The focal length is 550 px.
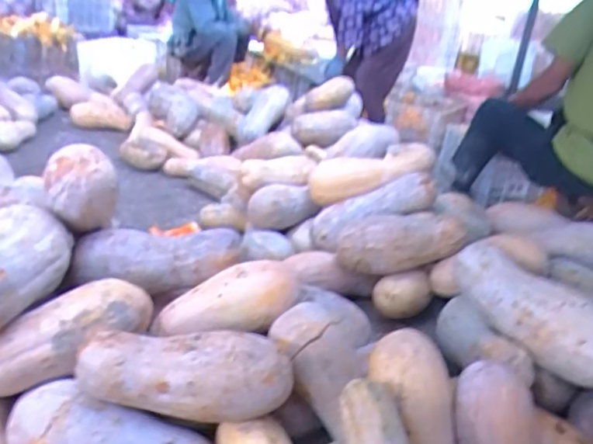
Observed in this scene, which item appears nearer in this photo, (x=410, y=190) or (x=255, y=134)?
(x=410, y=190)

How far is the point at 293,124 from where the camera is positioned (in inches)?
88.00

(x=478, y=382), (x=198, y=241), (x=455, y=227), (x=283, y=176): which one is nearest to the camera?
(x=478, y=382)

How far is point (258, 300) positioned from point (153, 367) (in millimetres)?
288

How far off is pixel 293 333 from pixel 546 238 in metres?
1.007

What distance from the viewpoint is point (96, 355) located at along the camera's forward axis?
885 millimetres

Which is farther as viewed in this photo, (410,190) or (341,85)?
(341,85)

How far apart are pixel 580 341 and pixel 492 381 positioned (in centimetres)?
21.4

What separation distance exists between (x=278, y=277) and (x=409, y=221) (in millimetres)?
554

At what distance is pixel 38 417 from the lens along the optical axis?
904mm

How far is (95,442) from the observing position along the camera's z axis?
0.892 meters

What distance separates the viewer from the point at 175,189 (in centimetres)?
219.9

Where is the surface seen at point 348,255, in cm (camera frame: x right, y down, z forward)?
(14.0, 9.2, 150.0)

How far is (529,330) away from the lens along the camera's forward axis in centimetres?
114.9

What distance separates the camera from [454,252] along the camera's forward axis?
149.4cm

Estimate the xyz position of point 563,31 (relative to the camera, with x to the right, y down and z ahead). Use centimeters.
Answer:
(87.2, -62.3, 180.3)

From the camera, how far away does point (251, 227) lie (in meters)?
1.817

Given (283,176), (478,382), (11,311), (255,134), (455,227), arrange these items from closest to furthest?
(11,311) → (478,382) → (455,227) → (283,176) → (255,134)

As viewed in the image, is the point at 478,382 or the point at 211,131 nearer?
the point at 478,382

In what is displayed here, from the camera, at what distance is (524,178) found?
2345mm

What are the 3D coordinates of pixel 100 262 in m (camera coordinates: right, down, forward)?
(-0.430, 0.089, 1.210)

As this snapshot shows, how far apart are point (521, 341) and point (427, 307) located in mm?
434

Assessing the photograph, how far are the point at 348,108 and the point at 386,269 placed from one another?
117.5 cm
